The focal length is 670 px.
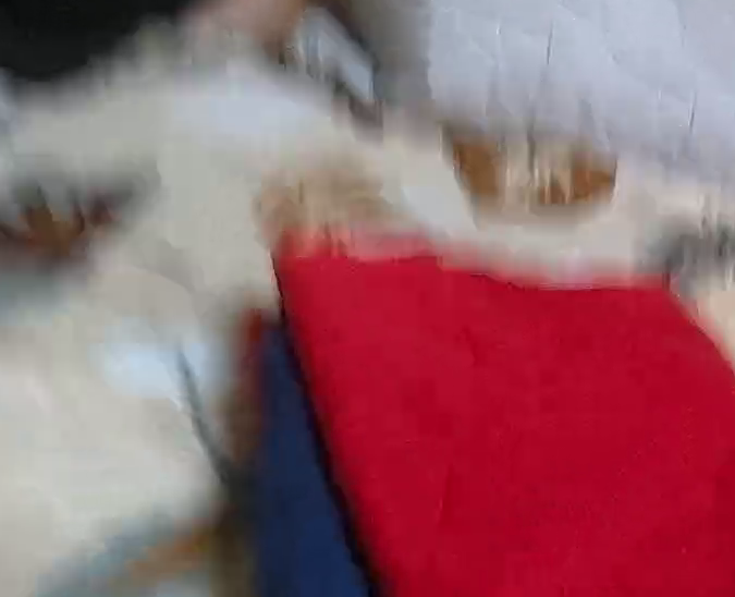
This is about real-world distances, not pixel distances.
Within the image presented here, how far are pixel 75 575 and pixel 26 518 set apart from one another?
0.081 ft

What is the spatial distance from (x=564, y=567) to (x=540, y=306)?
11.5 cm

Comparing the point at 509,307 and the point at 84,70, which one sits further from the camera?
the point at 84,70

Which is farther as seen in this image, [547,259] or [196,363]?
[547,259]

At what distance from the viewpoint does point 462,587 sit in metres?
0.145

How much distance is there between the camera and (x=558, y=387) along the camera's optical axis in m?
0.213

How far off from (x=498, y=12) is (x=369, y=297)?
0.965ft

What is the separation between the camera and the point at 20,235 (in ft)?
0.888

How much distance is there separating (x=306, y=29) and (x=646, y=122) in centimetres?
25.3

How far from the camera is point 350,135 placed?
421mm

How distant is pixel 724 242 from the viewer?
0.457 metres

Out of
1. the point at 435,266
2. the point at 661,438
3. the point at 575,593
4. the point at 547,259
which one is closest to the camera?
the point at 575,593

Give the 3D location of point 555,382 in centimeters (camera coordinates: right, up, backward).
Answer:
(6.2, -2.6, -21.5)

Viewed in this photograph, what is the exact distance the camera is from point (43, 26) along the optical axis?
1.352 feet

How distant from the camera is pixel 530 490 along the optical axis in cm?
17.5

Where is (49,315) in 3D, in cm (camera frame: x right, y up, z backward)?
(-12.0, -0.1, -23.7)

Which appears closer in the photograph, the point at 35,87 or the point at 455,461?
the point at 455,461

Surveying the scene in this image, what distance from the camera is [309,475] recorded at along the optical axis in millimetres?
172

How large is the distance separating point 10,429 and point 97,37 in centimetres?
34.0

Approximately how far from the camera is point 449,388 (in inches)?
7.77

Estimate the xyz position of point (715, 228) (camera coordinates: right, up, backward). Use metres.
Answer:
(0.259, 0.067, -0.457)

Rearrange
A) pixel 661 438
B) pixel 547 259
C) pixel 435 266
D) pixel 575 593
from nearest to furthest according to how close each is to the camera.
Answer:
pixel 575 593 → pixel 661 438 → pixel 435 266 → pixel 547 259

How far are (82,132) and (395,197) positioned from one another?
7.22 inches
